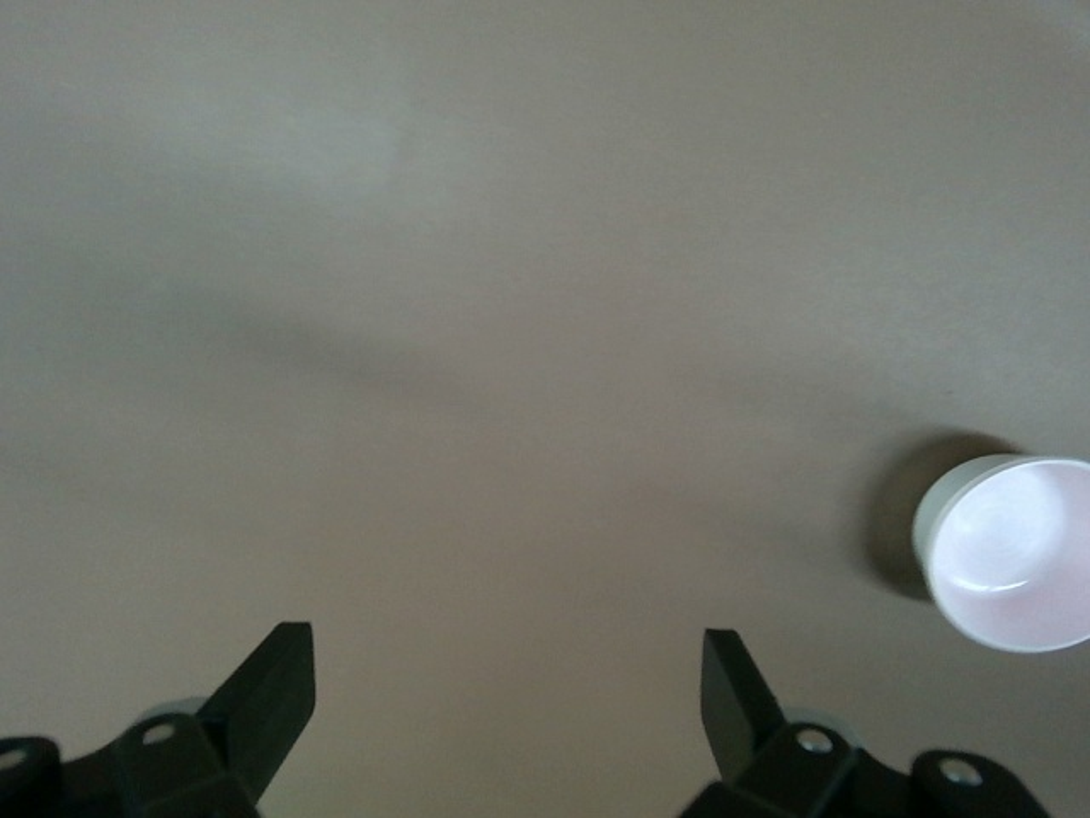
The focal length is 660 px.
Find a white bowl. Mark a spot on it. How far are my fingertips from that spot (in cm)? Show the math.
Where the fingertips would meet: pixel (508, 666), depth ≈ 16.4 cm
White bowl: pixel (1014, 553), depth ≈ 41.1 cm
Ahead = object depth - fingertip depth = 41.1 - 16.4 = 24.7 cm
Right of the fingertips ≈ 30.2 cm
Down from the fingertips ≈ 2.4 cm
Straight-line distance = √(ahead² + right² + down²) = √(24.7² + 30.2² + 2.4²) = 39.1 cm
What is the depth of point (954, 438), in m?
0.412
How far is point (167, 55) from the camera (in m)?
0.412
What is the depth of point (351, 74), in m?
0.404
